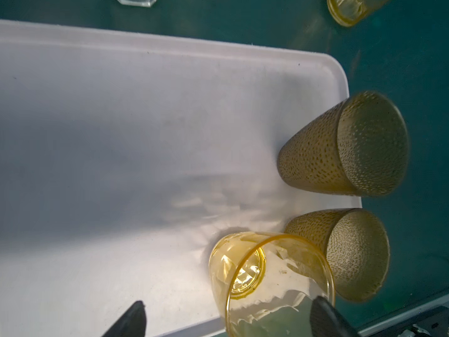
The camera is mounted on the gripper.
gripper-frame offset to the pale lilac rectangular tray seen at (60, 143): Left: 14.1 centimetres, then up: 3.4 centimetres, then forward: 11.0 centimetres.
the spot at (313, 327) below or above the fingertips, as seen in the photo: Below.
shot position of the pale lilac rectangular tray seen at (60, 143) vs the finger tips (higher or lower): Higher.
